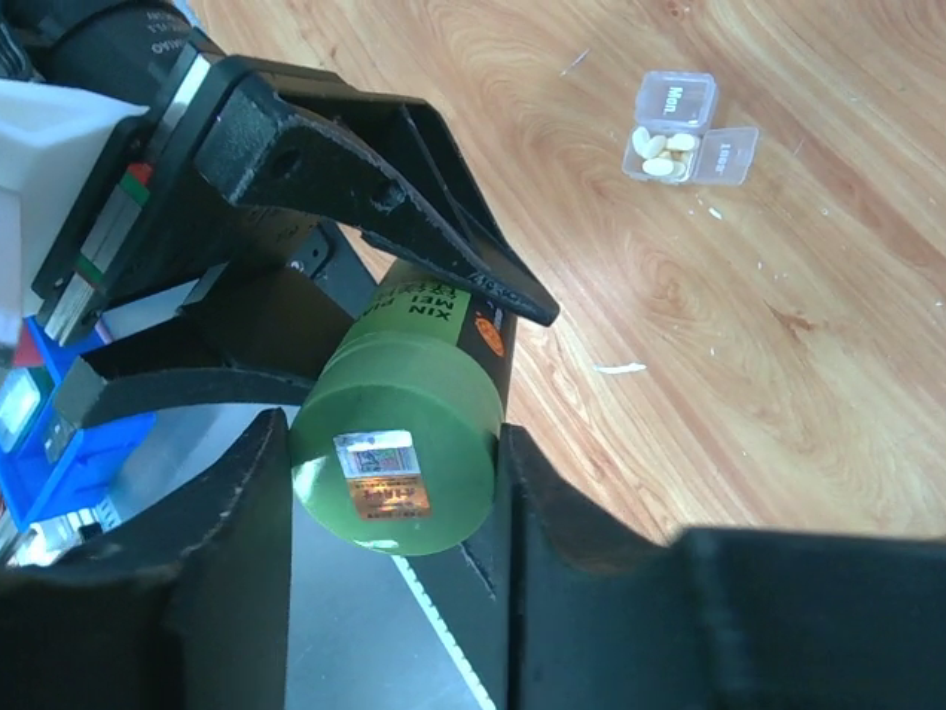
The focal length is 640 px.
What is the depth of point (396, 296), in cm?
18.0
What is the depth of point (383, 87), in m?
0.490
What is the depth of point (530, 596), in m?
0.083
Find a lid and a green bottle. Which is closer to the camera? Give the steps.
Lid: pixel (676, 103), depth ≈ 35.0 cm
Green bottle: pixel (399, 417), depth ≈ 13.6 cm
Depths: 13.6 < 35.0
Closer: green bottle
